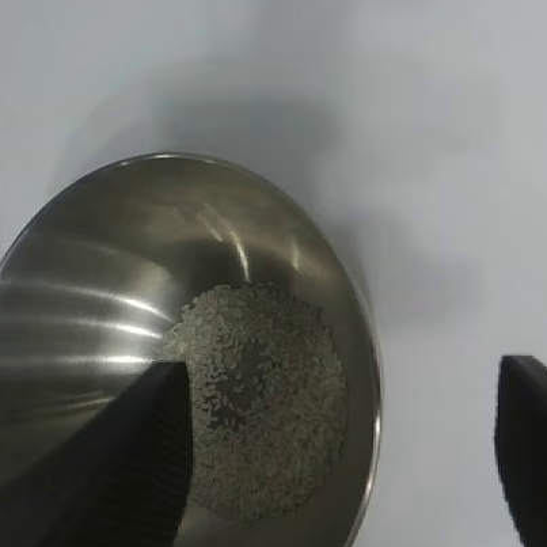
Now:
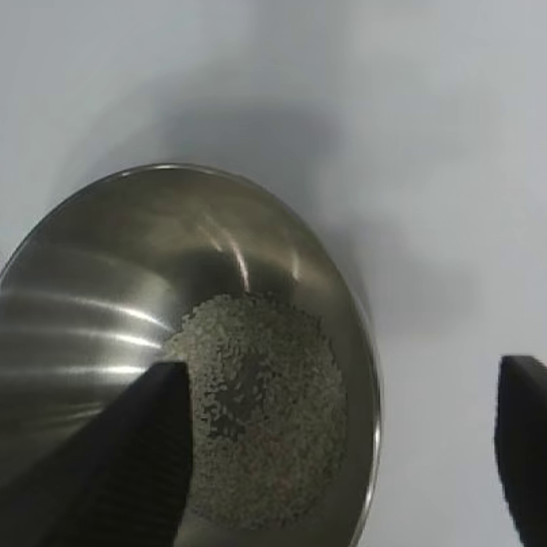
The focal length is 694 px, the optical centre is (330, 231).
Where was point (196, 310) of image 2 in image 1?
[196, 300]
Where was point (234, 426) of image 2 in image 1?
[234, 416]
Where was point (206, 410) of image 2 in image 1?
[207, 400]
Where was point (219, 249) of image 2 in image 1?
[219, 238]
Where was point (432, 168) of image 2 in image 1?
[433, 159]
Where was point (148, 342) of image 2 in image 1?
[148, 332]
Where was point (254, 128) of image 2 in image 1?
[254, 117]
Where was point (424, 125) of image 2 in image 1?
[425, 115]
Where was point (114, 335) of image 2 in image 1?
[114, 325]
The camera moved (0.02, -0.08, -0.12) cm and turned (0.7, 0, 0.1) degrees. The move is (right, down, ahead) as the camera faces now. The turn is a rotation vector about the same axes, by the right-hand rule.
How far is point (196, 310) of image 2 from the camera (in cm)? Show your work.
Match in image 1: (196, 300)
Lens distortion: small
Corrected for the turn = (196, 300) rotated by (-0.7, 0, -0.1) degrees = (196, 309)
Disparity in y = 309 − 310 = -1 px, too small to triangulate
Estimated depth ≈ 36.3 cm
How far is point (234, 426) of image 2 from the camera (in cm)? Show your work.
Match in image 1: (234, 416)
Lens distortion: small
Corrected for the turn = (234, 416) rotated by (-0.7, 0, -0.1) degrees = (234, 425)
Disparity in y = 425 − 426 = -1 px, too small to triangulate
Estimated depth ≈ 34.8 cm
